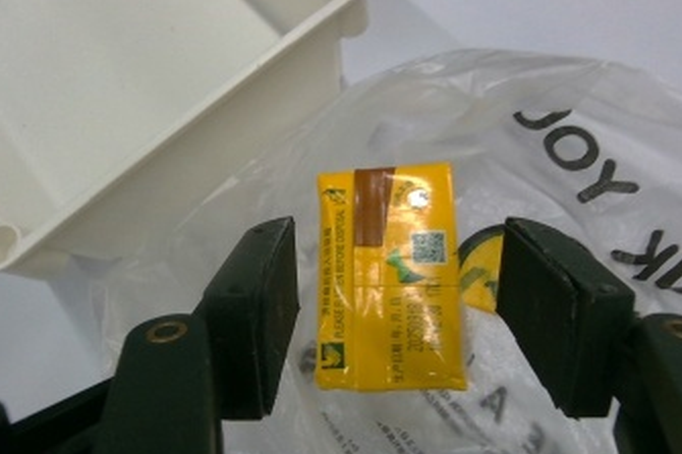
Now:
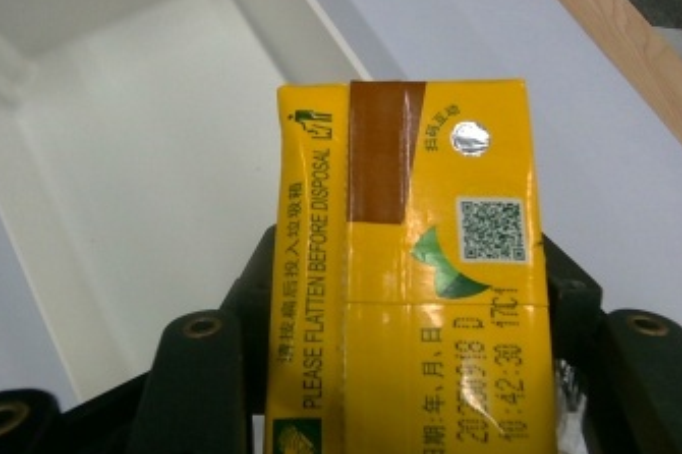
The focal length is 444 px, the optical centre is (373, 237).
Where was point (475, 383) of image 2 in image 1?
moved
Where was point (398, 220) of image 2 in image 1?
moved
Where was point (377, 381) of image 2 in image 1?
moved
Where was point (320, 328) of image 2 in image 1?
moved
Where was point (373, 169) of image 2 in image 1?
moved
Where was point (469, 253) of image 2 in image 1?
moved
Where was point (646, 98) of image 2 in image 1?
out of view
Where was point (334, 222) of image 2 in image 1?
moved
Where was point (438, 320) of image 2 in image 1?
moved
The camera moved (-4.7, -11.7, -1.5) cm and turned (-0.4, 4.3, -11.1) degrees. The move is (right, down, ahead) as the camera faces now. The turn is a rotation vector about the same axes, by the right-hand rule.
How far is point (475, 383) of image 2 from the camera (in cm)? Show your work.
Match in image 1: it moved, so can't triangulate
Estimated depth ≈ 6.9 cm
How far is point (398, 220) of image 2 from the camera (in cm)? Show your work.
Match in image 1: it moved, so can't triangulate
Estimated depth ≈ 7.6 cm
